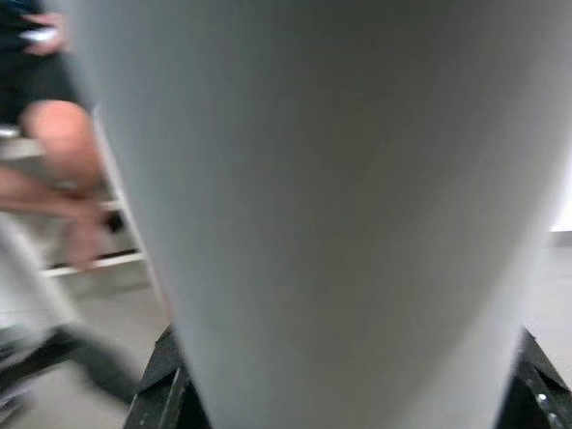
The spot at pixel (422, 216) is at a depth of 0.046 meters.
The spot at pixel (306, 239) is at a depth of 0.048 meters.
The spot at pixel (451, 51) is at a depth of 0.040 meters.
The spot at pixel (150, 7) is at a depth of 0.042 meters.
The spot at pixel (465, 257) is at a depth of 0.050 meters.
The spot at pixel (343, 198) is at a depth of 0.045 meters.
